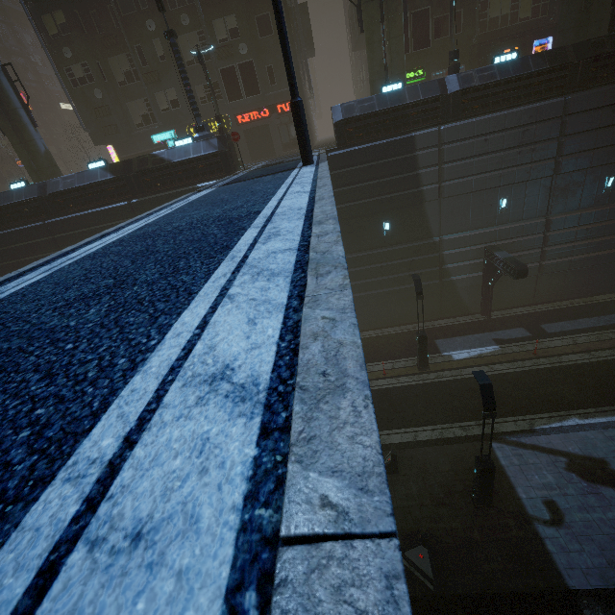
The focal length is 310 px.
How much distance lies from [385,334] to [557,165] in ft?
44.0

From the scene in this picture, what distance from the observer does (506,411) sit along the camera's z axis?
47.1ft

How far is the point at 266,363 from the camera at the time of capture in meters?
1.42

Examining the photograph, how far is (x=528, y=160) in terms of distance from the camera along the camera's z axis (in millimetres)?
16469

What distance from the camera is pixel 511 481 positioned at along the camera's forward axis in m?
11.8

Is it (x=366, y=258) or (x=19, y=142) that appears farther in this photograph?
(x=19, y=142)

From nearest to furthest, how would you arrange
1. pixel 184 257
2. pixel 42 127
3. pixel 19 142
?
pixel 184 257 < pixel 19 142 < pixel 42 127

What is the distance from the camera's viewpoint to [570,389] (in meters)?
14.6

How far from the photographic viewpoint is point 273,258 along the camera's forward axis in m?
2.63

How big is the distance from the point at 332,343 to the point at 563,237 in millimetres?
23241

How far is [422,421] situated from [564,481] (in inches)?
211

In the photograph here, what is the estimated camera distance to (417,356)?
17.6 meters

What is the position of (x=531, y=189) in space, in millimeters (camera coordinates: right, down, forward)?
(12667, -6645, 17359)

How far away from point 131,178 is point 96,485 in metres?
21.4

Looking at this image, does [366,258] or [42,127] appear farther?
[42,127]

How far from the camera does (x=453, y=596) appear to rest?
949cm

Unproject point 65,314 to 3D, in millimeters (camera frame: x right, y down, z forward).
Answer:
(-1985, 59, 2525)

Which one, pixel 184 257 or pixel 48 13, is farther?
pixel 48 13

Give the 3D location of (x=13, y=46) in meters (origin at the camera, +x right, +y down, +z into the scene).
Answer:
(-48.09, -42.74, 50.38)

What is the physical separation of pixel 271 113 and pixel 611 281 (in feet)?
89.7

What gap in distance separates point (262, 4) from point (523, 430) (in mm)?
31428

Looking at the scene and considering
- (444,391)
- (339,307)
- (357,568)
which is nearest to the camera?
(357,568)

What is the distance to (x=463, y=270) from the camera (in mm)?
19656
